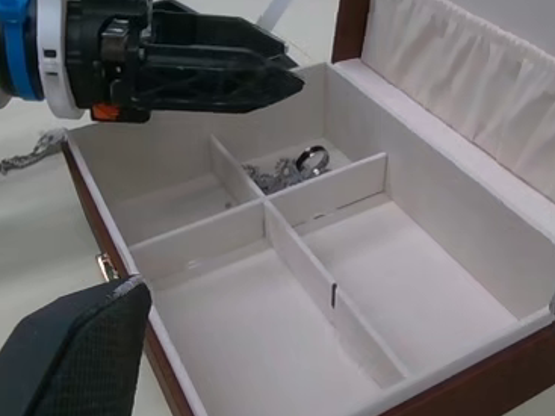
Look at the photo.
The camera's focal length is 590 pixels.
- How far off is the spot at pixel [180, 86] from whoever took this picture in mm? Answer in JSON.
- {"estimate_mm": 279}
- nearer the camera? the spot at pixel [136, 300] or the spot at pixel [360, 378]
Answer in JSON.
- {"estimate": "spot at pixel [136, 300]"}
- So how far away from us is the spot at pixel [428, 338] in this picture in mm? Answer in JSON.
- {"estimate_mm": 272}
